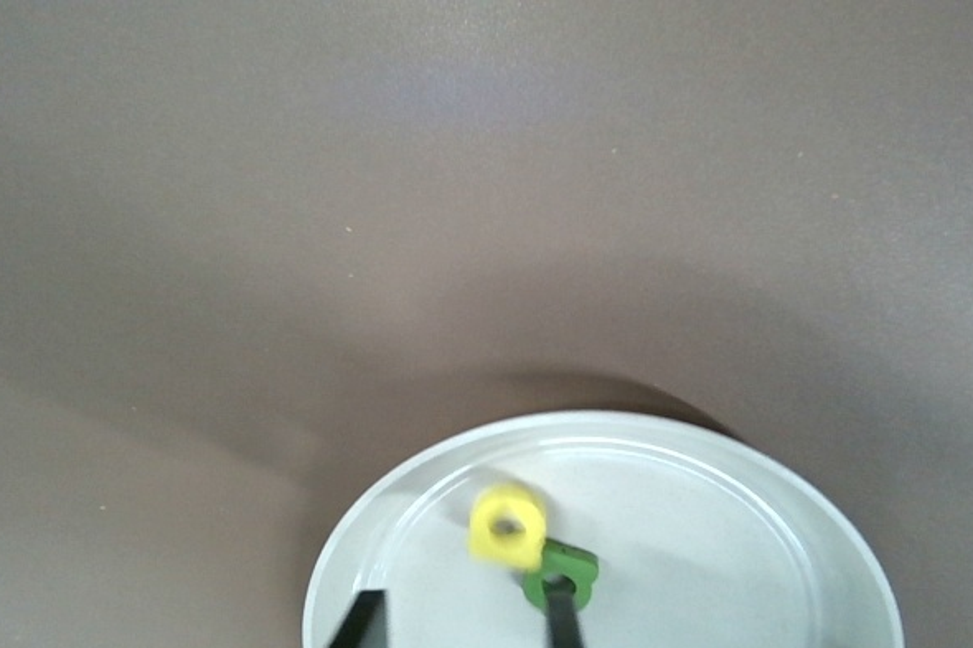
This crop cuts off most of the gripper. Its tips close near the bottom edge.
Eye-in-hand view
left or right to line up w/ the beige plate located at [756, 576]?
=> Right
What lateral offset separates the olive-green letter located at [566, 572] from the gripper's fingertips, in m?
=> Right 0.030 meters
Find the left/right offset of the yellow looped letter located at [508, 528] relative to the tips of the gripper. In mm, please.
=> Right 11 millimeters
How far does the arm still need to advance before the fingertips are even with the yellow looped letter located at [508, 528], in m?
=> 0.051 meters
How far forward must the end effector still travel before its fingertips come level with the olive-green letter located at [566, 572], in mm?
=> 51 millimeters
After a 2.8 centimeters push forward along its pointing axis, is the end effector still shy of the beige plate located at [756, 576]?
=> Yep
